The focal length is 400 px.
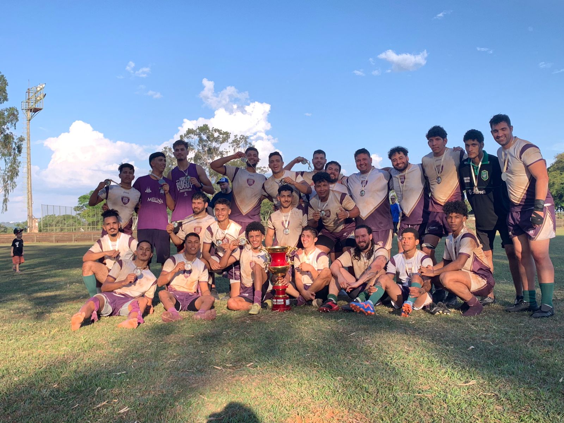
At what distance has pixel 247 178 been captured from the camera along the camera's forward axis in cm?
728

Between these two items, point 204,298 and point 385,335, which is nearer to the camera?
point 385,335

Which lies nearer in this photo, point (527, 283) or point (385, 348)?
point (385, 348)

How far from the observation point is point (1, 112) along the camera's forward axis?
33344mm

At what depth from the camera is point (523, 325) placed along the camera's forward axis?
4379 millimetres

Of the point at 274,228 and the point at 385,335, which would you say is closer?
the point at 385,335

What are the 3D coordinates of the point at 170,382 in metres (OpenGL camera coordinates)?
(-0.84, -1.30, -3.02)

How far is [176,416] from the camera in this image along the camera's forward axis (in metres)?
2.53

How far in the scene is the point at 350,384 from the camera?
2914mm

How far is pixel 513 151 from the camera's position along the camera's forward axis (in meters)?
5.12

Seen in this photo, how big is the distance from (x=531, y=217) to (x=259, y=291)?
3604 millimetres

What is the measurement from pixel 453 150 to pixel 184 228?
4430 millimetres

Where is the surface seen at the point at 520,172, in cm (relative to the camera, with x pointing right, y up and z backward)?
(303, 50, -506)

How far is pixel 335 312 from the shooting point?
5.20 metres

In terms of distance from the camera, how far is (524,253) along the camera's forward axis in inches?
204

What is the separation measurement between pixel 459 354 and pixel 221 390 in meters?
2.09

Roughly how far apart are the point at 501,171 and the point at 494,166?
0.45 ft

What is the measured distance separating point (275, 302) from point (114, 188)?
3.34m

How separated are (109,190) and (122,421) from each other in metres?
4.78

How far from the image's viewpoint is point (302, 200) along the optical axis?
6.95 metres

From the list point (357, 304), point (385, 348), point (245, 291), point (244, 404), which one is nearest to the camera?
point (244, 404)

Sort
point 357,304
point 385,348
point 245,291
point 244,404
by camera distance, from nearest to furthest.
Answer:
point 244,404 → point 385,348 → point 357,304 → point 245,291

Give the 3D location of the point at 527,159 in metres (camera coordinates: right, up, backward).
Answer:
(3.05, 0.65, -4.96)
